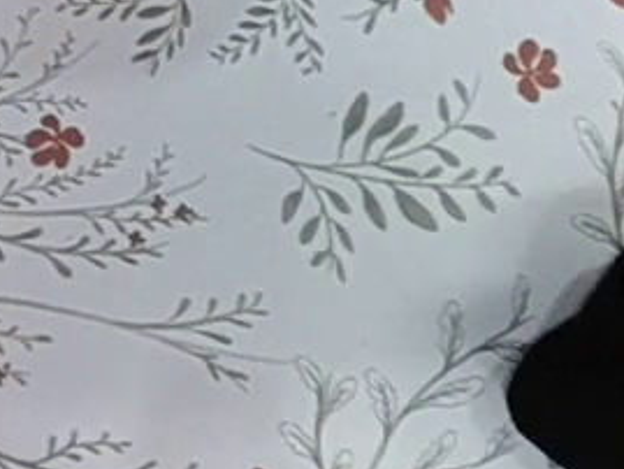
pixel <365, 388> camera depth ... 7.5 inches
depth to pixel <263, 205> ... 7.7 inches
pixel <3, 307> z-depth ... 7.4 inches
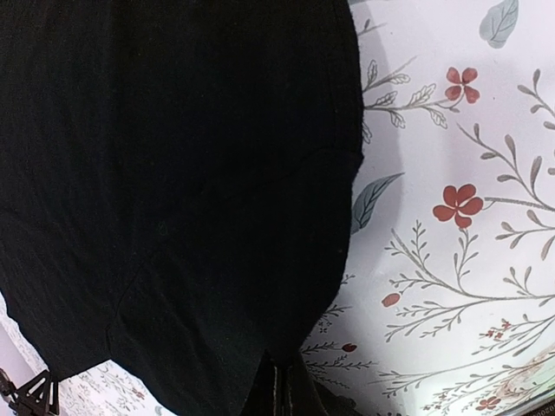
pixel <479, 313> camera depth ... 4.2 inches
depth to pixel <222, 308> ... 5.9 inches
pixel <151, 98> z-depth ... 5.1 inches
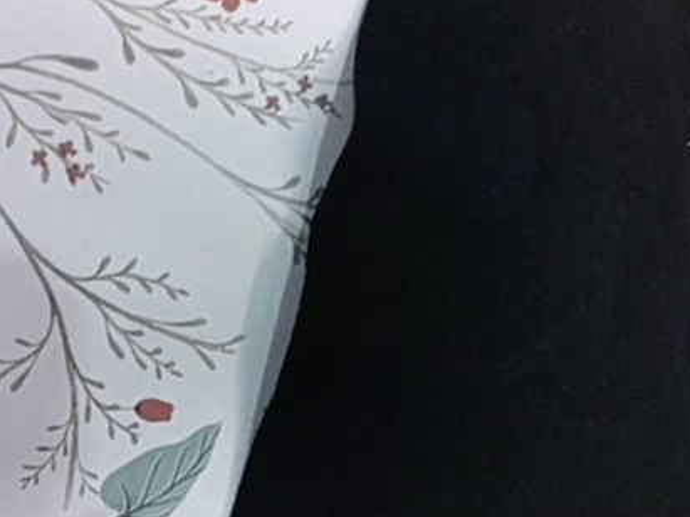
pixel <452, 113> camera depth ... 6.1 inches
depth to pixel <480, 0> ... 6.4 inches
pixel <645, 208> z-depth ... 7.5 inches
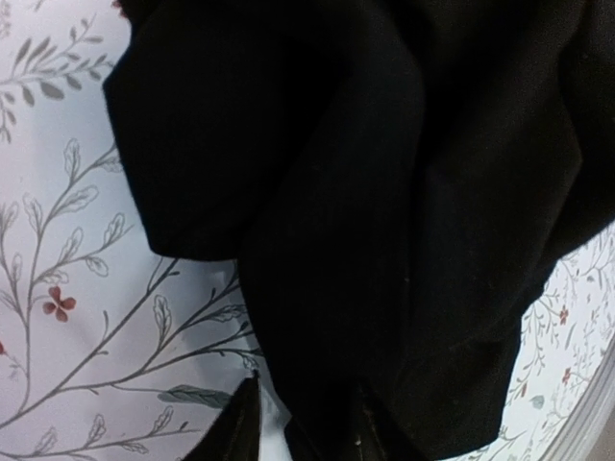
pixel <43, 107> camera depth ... 3.6 inches
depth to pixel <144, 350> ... 3.8 inches
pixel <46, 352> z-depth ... 3.3 inches
